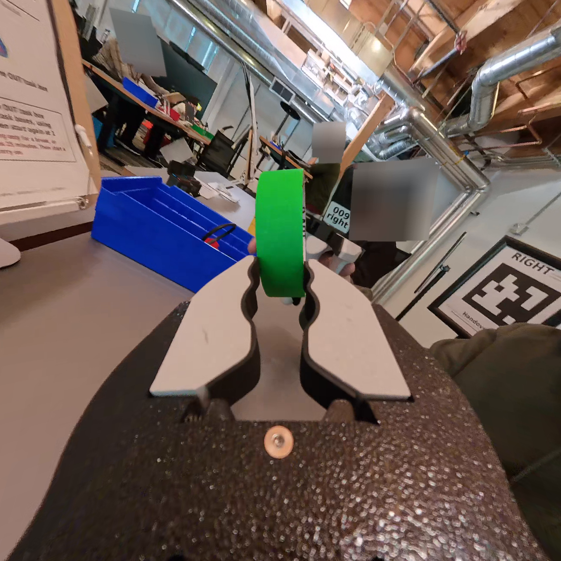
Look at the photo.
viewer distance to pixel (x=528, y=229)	9 ft
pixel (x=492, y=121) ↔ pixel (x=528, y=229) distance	5 ft
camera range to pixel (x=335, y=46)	10 ft
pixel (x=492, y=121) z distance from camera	10 ft
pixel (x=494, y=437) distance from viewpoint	1 ft
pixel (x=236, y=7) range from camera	14 ft
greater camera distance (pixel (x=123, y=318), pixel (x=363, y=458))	pixel (x=123, y=318)
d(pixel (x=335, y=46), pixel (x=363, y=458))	14 ft
